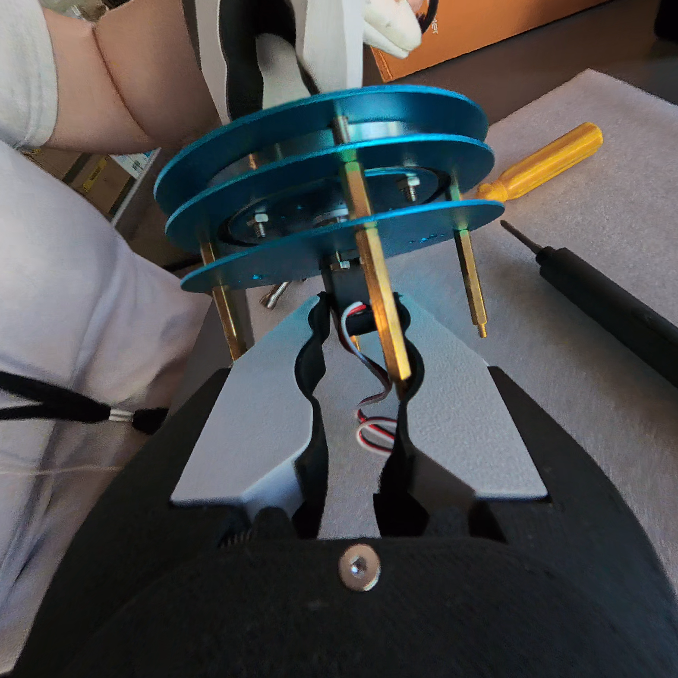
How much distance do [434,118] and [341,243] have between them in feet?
0.137

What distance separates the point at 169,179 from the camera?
0.097m

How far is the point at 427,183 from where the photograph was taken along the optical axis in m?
0.101

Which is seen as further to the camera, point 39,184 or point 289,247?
point 39,184

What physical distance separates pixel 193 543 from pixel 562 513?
6.2 cm

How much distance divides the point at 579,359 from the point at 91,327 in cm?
30.3

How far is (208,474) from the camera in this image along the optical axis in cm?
7.1

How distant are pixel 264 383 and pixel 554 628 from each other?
0.070 meters

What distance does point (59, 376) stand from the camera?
0.244 metres

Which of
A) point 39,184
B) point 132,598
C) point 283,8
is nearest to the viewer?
point 132,598

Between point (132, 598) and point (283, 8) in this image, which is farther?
point (283, 8)

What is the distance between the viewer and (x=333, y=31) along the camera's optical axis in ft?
0.325

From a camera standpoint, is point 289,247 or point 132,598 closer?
point 132,598

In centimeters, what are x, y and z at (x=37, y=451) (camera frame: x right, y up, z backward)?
(-17.9, -6.6, -22.9)

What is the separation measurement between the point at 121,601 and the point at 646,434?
0.526ft

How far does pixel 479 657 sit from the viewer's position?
4.2 cm

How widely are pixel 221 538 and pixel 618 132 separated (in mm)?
266

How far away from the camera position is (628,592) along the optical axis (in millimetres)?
49

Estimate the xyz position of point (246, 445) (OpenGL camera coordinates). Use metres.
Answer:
(-0.019, -0.022, -0.076)

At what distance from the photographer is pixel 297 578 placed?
0.168 feet

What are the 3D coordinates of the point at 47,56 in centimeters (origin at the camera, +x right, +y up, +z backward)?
(-21.7, 21.4, -27.3)

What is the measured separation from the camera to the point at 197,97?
30.1 cm

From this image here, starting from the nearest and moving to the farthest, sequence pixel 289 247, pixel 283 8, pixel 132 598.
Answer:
1. pixel 132 598
2. pixel 289 247
3. pixel 283 8
